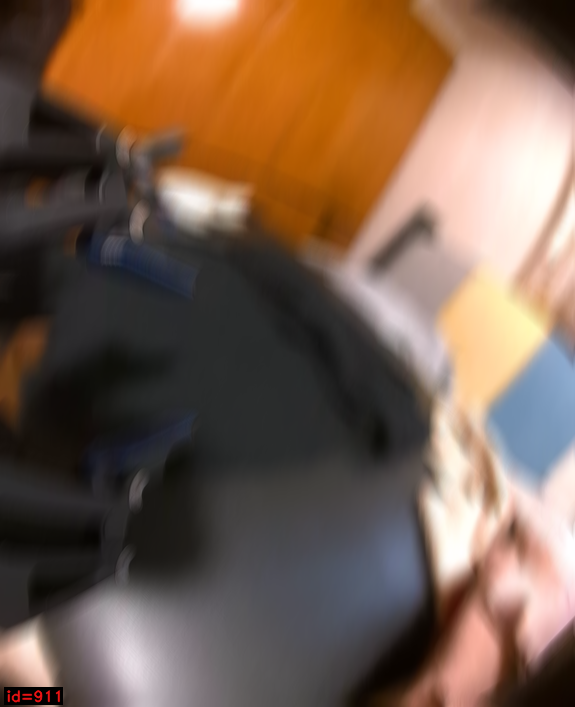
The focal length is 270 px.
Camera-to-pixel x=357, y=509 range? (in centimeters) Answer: about 14.1 centimeters
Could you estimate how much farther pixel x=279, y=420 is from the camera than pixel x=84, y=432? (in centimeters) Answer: about 5.0 centimeters
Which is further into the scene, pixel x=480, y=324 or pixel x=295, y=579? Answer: pixel x=480, y=324
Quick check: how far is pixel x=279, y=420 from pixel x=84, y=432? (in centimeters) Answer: about 10.8 centimeters
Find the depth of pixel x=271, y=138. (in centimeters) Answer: about 98.2 centimeters
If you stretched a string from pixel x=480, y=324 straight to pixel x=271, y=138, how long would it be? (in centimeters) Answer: about 117.8 centimeters
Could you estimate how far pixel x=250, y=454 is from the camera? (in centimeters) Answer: about 14.0 centimeters
